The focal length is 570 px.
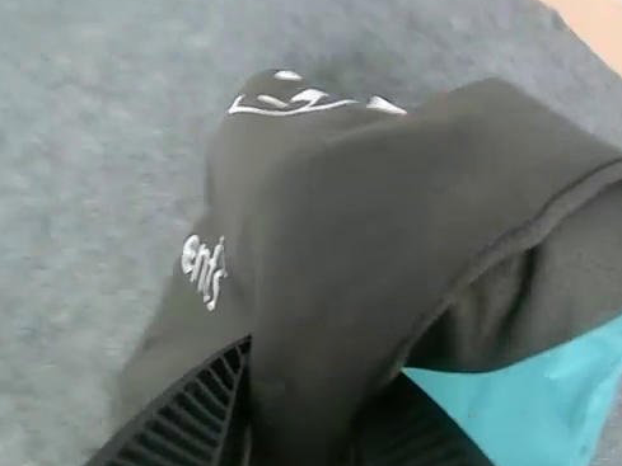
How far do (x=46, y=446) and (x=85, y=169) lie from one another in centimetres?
15.0

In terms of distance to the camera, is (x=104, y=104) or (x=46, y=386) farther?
(x=104, y=104)

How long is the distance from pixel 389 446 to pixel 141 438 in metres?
0.04

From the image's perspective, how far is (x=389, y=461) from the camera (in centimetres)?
9.0

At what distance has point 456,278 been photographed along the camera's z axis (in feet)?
0.33

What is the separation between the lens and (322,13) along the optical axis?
362mm

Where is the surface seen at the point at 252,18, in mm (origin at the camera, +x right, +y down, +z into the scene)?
(-36, -132, 362)

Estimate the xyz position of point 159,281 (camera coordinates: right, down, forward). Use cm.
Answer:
(-8.2, 2.6, 31.4)

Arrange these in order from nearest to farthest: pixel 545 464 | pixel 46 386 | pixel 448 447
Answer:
pixel 448 447 → pixel 545 464 → pixel 46 386

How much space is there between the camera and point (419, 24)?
14.10 inches

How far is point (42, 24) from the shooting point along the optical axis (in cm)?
36.5

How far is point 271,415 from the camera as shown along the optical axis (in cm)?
11.8

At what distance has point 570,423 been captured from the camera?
0.747 ft

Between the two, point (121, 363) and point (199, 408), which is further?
point (121, 363)

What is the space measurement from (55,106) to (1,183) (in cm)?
5.4

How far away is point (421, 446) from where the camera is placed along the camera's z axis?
0.303 feet

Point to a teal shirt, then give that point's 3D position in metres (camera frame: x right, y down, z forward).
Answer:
[555,395], at (0.102, 0.068, 0.234)

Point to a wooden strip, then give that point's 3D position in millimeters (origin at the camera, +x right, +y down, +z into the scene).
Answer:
(606,27), at (188, -131, 365)
